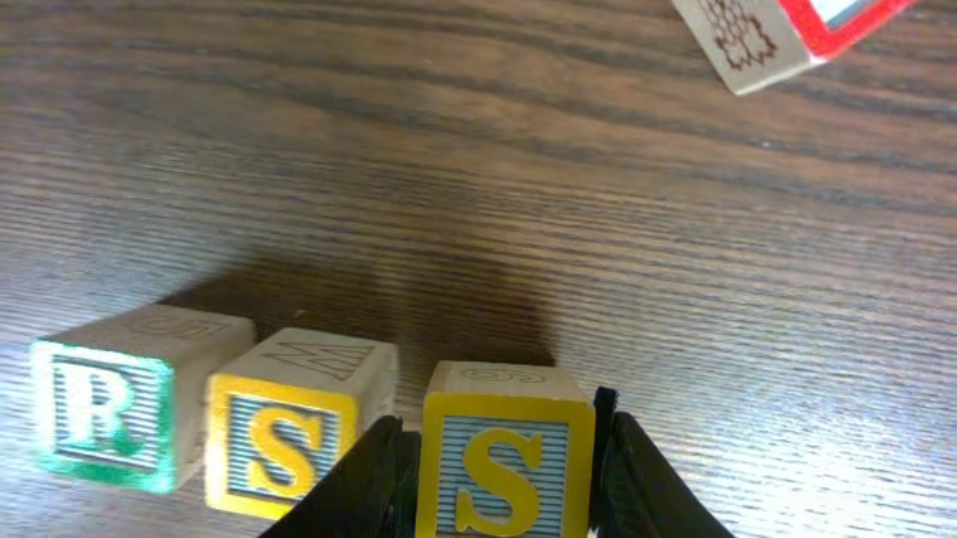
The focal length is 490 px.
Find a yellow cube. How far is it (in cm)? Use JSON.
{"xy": [510, 413], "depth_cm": 8.2}
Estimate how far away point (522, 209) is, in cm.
11.3
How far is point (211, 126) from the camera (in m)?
0.116
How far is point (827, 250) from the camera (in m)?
0.108
